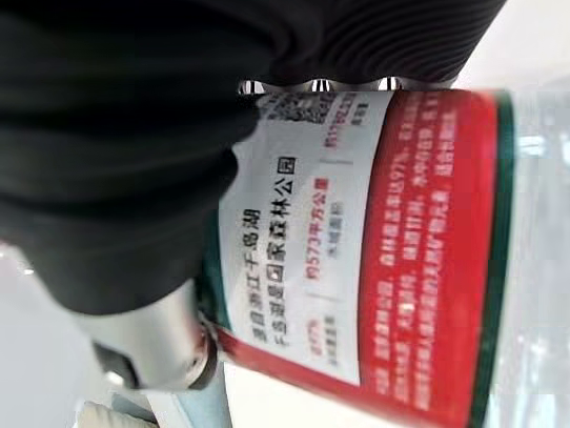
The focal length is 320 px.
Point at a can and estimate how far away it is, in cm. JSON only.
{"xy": [355, 262], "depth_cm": 6.6}
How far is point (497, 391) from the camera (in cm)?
6.2
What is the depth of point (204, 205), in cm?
6.2
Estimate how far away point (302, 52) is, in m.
0.06
